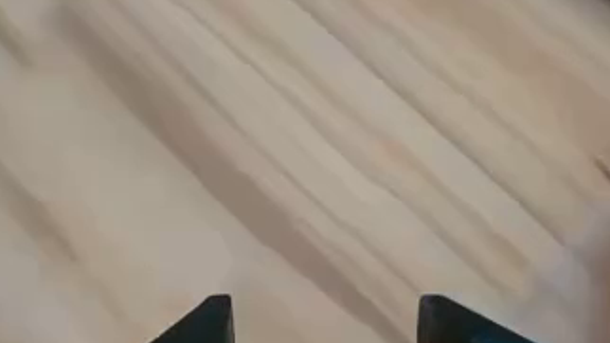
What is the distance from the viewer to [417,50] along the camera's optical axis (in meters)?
0.431

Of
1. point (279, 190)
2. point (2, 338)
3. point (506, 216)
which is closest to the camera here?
point (506, 216)

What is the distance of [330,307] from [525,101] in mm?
188

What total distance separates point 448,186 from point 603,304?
0.391 ft

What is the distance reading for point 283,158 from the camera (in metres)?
0.445

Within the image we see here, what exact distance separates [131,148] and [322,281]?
18.0cm

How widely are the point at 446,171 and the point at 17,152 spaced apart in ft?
1.115

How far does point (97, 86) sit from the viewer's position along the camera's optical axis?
0.487 m

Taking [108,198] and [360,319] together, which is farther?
[108,198]

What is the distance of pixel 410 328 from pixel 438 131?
0.133m

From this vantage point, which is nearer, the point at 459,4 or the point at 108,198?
the point at 459,4

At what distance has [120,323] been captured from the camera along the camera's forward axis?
18.12 inches

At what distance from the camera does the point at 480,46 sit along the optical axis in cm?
42.1

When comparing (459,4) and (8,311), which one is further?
(8,311)

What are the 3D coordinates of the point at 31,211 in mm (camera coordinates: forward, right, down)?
(490, -222, 32)

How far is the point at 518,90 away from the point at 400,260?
0.135 meters

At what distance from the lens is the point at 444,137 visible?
1.380 ft

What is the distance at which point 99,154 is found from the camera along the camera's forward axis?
480 millimetres

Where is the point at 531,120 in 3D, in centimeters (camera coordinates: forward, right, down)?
(40.9, 14.6, -3.3)

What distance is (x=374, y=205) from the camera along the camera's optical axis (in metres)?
0.426

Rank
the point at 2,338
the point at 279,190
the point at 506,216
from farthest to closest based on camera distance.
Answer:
the point at 2,338 > the point at 279,190 > the point at 506,216

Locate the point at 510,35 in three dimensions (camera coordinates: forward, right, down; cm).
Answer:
(41.8, 13.4, -8.9)

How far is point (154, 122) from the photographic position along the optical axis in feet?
1.547
